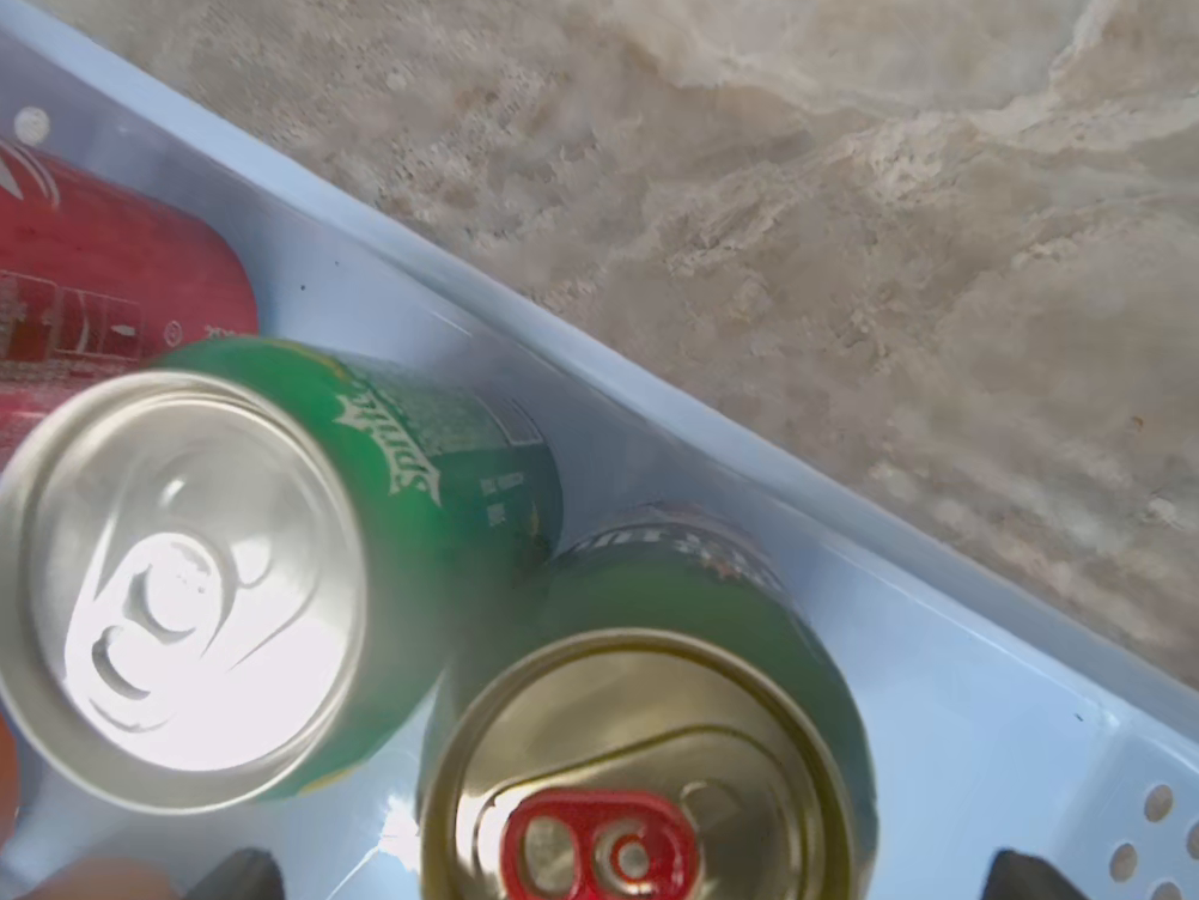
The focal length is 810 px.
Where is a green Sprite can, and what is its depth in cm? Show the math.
Pixel: (262, 523)
Edges: (69, 399), (418, 702)
Size in the image = √((418 − 69)² + (702 − 399)²) = 462 px
Actual size ≈ 6.1 cm
Depth = focal length × actual size ÷ size in the image = 810 × 6.1 ÷ 462 = 10.7 cm
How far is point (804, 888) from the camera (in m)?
0.099
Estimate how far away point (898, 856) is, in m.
0.208
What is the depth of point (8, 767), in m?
0.228
